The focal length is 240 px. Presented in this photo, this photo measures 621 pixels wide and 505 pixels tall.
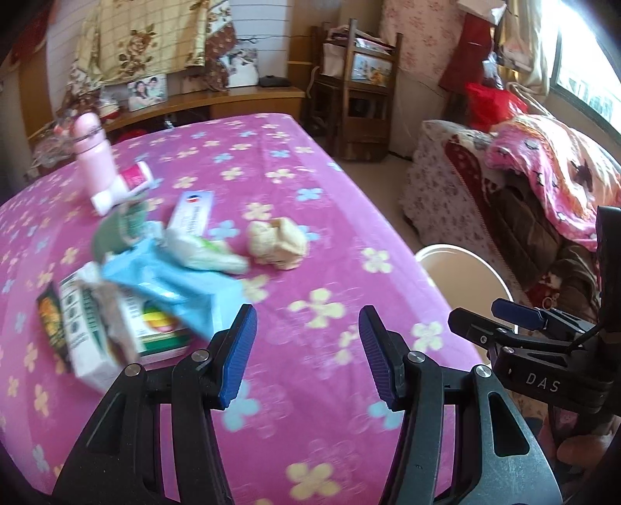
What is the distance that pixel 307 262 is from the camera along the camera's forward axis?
259 millimetres

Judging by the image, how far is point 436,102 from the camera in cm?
117.9

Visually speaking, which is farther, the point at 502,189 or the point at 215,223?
the point at 502,189

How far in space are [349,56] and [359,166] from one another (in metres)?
0.684

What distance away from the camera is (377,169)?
137.6 centimetres

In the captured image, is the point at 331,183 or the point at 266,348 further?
the point at 331,183

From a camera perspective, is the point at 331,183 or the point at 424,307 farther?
the point at 331,183

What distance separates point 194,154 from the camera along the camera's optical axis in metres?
0.424

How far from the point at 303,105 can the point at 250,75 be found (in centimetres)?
44.8

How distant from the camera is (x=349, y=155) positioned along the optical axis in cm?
134.8

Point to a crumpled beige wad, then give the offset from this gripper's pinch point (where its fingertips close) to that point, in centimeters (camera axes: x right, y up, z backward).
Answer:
(278, 243), offset (-2.8, 4.5, -9.8)

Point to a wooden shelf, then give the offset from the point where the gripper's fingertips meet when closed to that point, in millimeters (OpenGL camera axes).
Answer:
(361, 89), offset (312, 985, -995)

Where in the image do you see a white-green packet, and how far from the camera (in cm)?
(206, 253), 19.2 cm

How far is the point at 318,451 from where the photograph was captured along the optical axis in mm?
134

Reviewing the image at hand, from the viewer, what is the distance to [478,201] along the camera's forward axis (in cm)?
58.1

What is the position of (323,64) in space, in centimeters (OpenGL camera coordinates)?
(10.3, 123.3, -119.9)

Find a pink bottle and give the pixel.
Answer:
[93, 155]

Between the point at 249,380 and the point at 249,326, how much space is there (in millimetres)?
93

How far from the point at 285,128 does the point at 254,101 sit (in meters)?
0.825

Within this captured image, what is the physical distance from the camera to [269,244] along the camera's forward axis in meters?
0.229

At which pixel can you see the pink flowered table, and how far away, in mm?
[311,218], 311 mm

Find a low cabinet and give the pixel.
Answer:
(233, 97)

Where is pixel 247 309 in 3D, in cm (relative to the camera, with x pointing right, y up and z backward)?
(-2.9, -2.7, -11.2)
